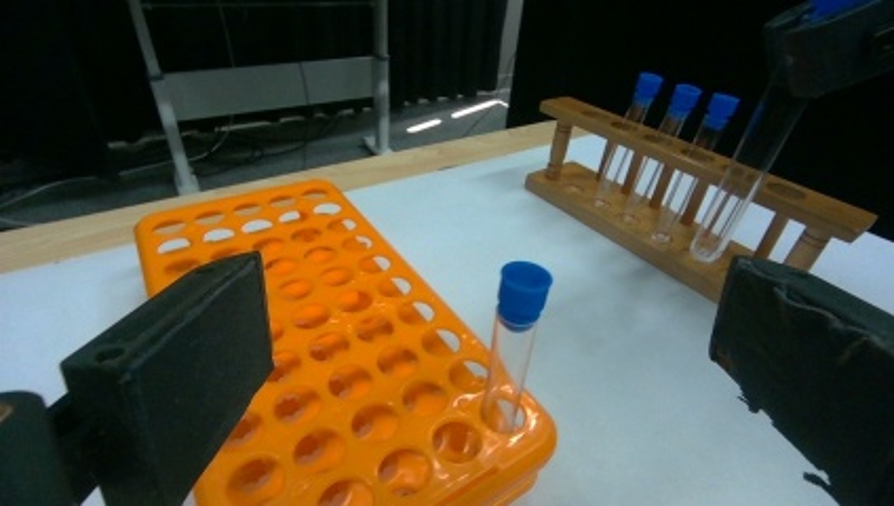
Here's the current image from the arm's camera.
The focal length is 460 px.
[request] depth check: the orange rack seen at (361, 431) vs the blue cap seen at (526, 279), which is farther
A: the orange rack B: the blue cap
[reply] A
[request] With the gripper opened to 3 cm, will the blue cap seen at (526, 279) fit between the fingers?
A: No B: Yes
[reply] B
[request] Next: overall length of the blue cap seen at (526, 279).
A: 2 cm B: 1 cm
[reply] A
